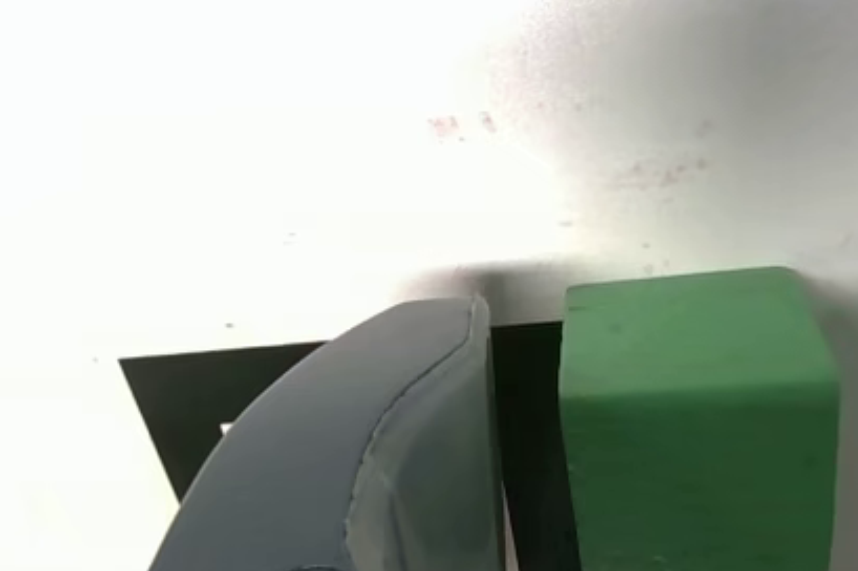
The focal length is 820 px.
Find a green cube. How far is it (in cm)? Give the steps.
Pixel: (697, 378)
Edge pixels: (564, 434), (838, 421)
Span in the image = √((838 - 564)² + (434 - 421)²) = 274 px
Physical span ≈ 4.0 cm
Distance = focal length × physical span / span in the image = 820 × 4.0 / 274 = 12.0 cm
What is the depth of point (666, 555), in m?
0.134
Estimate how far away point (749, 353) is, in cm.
12.4
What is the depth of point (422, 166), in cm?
14.8
